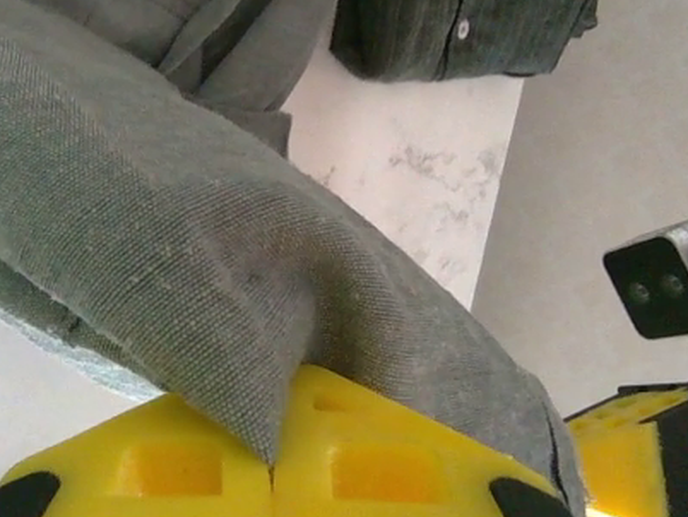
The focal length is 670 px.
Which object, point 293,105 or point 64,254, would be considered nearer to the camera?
point 64,254

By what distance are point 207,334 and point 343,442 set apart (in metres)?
0.02

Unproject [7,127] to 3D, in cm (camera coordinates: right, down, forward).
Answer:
(-4.6, -1.8, 8.6)

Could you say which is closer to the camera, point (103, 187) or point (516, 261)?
point (103, 187)

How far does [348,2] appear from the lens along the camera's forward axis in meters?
0.35

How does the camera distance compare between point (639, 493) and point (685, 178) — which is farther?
point (685, 178)

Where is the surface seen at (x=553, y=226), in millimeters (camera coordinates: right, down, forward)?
(210, -33, 704)

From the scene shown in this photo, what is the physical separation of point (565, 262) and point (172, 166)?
2.182ft

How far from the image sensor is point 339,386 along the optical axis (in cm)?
8.6

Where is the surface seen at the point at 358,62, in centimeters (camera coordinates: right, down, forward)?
(0.8, -10.6, 35.9)

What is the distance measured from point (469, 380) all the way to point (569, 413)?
640mm

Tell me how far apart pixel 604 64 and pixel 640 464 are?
511 mm

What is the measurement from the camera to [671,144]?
0.63 meters

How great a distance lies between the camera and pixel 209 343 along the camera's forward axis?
74 mm

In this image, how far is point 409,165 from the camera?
0.48 metres

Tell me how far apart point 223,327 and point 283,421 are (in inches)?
0.49

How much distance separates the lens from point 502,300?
0.75 metres

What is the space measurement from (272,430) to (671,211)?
647 mm

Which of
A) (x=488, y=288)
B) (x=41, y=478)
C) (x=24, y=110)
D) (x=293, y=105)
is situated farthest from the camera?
(x=488, y=288)

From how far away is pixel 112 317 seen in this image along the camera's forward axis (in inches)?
2.95

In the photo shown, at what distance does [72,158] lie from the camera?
82 mm

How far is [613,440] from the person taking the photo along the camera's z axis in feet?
0.78

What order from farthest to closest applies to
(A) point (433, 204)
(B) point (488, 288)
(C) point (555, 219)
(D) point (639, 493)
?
(B) point (488, 288), (C) point (555, 219), (A) point (433, 204), (D) point (639, 493)
